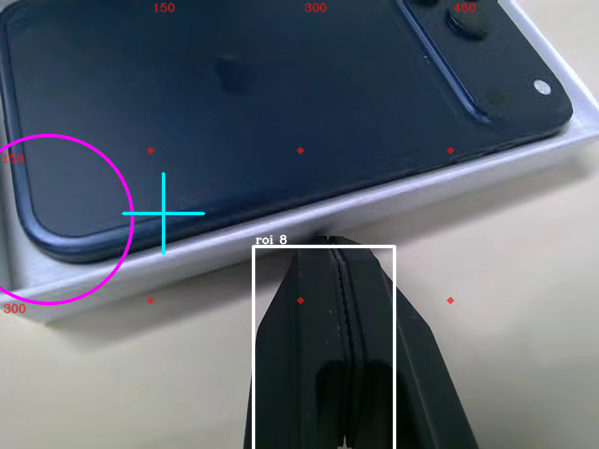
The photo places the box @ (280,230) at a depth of 8.6 centimetres.
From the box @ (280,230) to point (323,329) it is 3.1 centimetres.
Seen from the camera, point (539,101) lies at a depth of 11.3 centimetres.
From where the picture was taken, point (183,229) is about 7.9 centimetres away.
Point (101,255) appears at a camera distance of 7.7 centimetres.
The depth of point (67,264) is 7.8 centimetres.
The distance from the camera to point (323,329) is 6.1 centimetres.
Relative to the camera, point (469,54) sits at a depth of 11.6 centimetres.
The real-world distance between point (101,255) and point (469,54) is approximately 11.9 centimetres.
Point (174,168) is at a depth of 8.3 centimetres.
